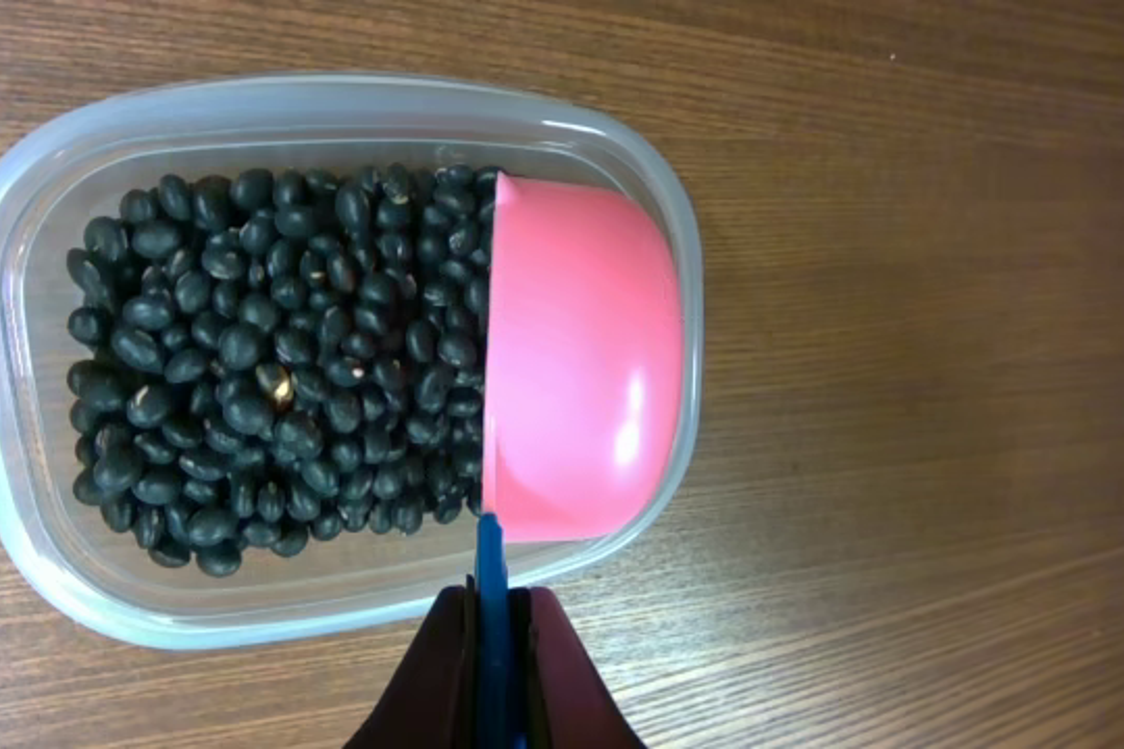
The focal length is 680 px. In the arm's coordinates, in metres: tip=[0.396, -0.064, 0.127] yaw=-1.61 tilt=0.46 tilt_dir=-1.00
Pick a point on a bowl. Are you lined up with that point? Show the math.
Bowl: pixel (336, 123)
Spot straight below the gripper: (380, 462)
Offset right in the picture ≈ -0.010 m
Offset up in the picture ≈ 0.076 m
Picture right, in the arm's axes = (cos(yaw), sin(yaw)) = (cos(-1.61), sin(-1.61)) = (-0.039, -0.999)
Picture up, in the arm's axes = (-sin(yaw), cos(yaw)) = (0.999, -0.039)
Move = offset right · picture right + offset up · picture up = -0.010 · (-0.039, -0.999) + 0.076 · (0.999, -0.039) = (0.076, 0.007) m
Target = tip + move = (0.396, -0.064) + (0.076, 0.007) = (0.472, -0.057) m
Distance to move = √(0.076² + 0.007²) = 0.076 m
Lined up (within 0.02 m)? 0.076 ≥ 0.02, so no
